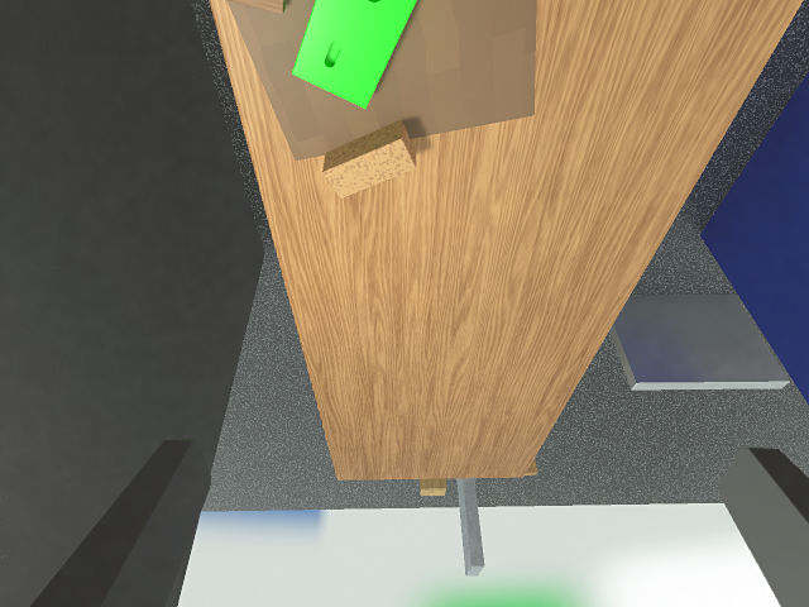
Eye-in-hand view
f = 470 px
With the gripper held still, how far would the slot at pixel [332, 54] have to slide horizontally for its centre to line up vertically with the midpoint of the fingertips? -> 0.097 meters
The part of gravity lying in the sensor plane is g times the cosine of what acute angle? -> 40 degrees
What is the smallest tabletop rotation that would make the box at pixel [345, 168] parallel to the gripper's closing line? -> 24 degrees
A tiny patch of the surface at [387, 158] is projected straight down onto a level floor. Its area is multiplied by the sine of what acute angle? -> 90 degrees
